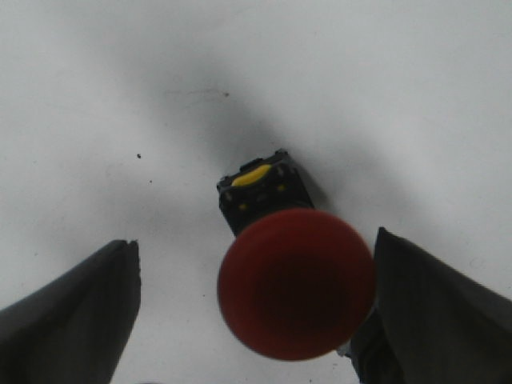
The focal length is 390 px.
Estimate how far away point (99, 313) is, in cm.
9.2
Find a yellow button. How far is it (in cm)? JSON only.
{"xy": [254, 175], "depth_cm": 12.5}
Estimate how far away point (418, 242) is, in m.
0.177
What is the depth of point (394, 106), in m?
0.161
